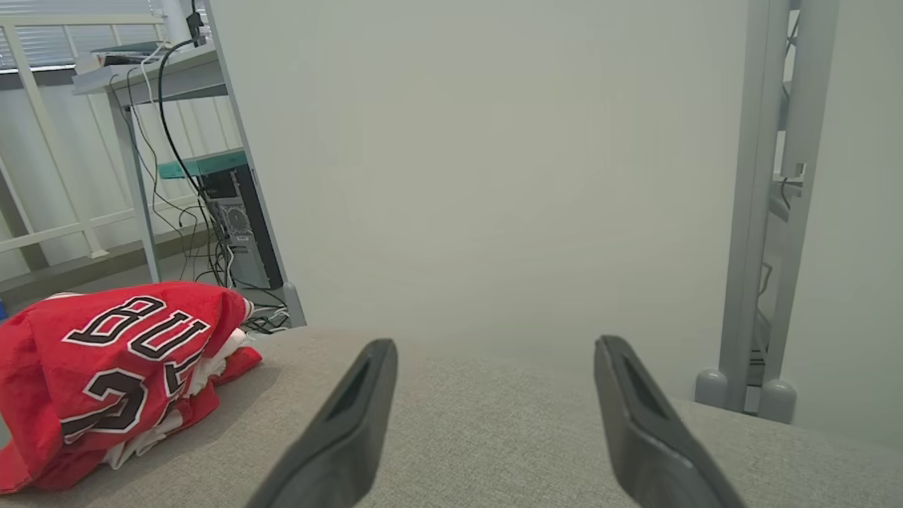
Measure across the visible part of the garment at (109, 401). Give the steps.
True span ≈ 13.1 cm
Edges: (96, 294), (118, 465)
Span in the image = √((118 − 96)² + (465 − 294)²) = 172 px
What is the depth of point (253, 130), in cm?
100.2
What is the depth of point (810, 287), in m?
0.540
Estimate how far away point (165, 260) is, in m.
2.234
